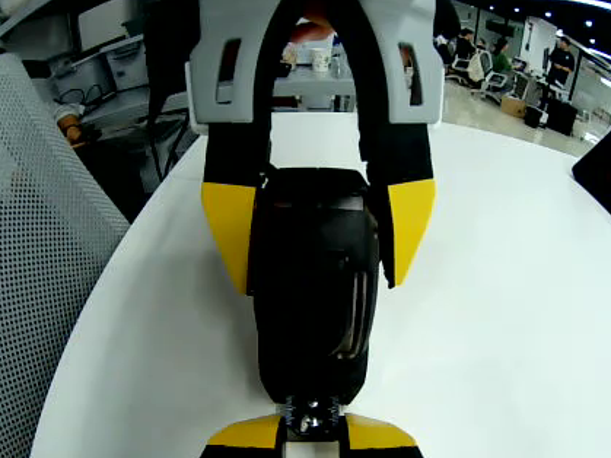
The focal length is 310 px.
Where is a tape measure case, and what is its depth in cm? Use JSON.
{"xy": [317, 277], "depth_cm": 9.6}
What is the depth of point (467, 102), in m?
3.204
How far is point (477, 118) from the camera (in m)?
2.772
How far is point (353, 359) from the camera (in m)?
0.112
